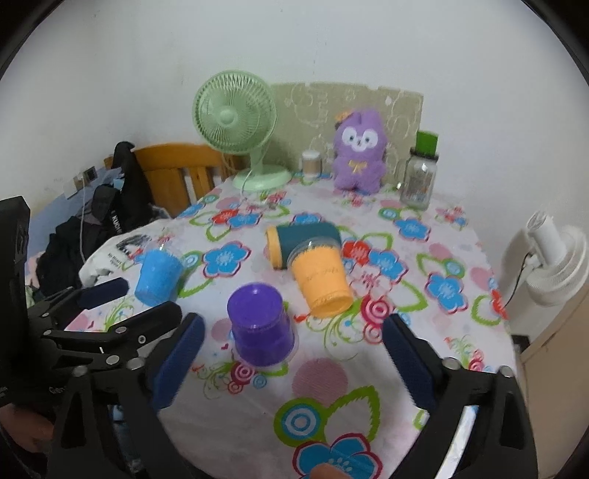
For this image, determine the depth of the spot at (432,314). Measure in centimetres.
26.3
need distance the spot at (283,272) to the spot at (309,265)
Measure in centimetres.
8.5
how far apart the spot at (345,139) and the spot at (324,419)
Measure in centimetres.
57.4
